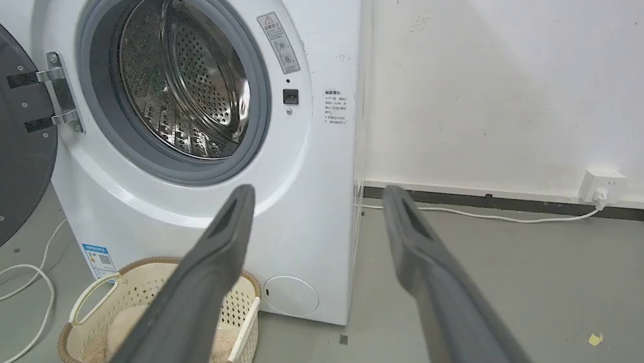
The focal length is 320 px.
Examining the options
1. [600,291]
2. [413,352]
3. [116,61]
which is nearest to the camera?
[116,61]

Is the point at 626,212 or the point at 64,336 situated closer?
the point at 64,336

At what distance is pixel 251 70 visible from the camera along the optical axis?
45.1 cm

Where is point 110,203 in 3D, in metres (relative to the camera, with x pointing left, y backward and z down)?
(0.418, -0.615, 0.043)

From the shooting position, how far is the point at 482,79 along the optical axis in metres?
0.889

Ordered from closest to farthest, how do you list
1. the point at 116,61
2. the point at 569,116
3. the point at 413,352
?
the point at 116,61, the point at 413,352, the point at 569,116

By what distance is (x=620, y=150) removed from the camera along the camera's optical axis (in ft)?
2.978

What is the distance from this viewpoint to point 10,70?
1.489 feet

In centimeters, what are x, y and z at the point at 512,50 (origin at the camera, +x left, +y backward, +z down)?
(-49.6, -84.1, -34.4)

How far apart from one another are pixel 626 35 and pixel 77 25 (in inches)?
46.49

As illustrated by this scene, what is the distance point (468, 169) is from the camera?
1018 mm

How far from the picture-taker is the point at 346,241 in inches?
21.46

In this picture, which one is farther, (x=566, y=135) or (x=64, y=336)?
(x=566, y=135)

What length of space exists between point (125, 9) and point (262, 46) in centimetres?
24.7

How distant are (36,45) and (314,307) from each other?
0.675 meters

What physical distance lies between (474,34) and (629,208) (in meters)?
0.725

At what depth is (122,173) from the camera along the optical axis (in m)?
0.597

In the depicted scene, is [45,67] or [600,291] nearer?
[45,67]

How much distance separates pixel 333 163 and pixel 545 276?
68.0 cm

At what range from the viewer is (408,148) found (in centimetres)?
102.0

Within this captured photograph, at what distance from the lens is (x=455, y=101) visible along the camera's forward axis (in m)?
0.928

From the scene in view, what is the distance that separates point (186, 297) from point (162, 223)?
1.996 ft

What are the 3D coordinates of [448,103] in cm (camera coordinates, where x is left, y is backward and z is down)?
(-36.4, -93.3, -22.7)
